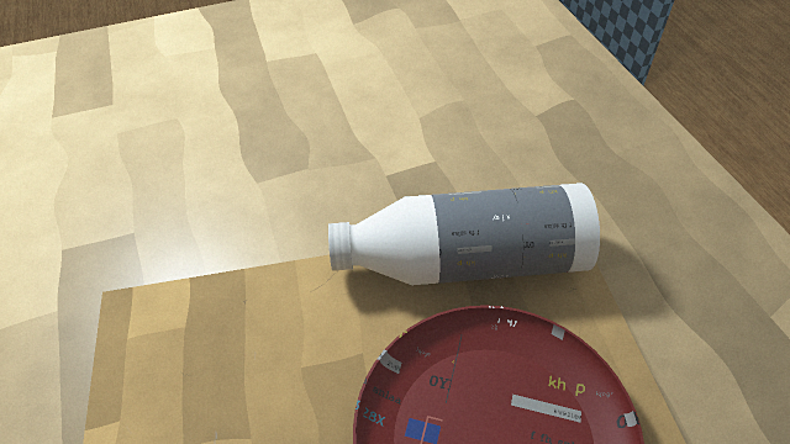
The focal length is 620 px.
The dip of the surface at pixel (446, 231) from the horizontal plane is 29°.
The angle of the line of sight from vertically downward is 40°.
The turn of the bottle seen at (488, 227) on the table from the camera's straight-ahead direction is 86°.
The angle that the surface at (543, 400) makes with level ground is 0°.
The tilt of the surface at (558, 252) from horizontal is 68°.
